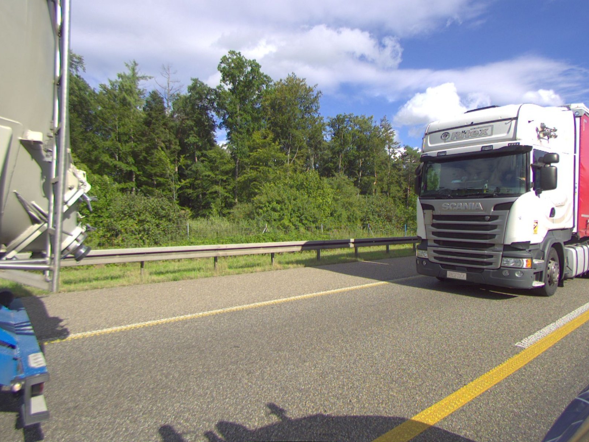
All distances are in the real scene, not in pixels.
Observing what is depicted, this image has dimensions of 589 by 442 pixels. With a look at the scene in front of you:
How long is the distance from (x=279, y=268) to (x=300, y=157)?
200 ft

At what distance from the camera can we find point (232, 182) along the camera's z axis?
56.2 meters

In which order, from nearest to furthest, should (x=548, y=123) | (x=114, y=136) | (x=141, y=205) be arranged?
(x=548, y=123) → (x=141, y=205) → (x=114, y=136)

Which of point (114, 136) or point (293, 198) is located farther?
point (114, 136)

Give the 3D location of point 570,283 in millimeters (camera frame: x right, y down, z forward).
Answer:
(6423, 1402, 8533)

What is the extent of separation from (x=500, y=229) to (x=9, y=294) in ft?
30.3

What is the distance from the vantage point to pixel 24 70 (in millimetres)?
2061

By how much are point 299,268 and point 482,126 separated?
5855 mm

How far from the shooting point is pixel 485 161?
9036mm

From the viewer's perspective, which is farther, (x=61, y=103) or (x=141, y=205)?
(x=141, y=205)

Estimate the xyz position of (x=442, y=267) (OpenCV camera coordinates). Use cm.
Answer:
(310, 93, 770)

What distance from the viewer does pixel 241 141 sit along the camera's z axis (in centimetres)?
5678

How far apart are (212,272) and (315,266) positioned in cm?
309

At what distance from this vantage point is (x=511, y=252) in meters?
6.68

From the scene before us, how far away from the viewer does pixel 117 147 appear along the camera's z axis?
55340 mm

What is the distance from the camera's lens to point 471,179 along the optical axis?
342 inches

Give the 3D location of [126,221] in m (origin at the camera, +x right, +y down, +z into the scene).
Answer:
(-7.23, 0.03, 15.64)

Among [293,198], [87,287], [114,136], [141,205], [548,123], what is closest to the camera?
[548,123]

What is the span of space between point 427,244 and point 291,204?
14.7 meters

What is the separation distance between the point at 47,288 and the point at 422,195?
8175mm

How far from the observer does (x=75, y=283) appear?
8.48 meters

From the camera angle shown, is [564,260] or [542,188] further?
[564,260]

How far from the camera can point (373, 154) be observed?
73.4 m
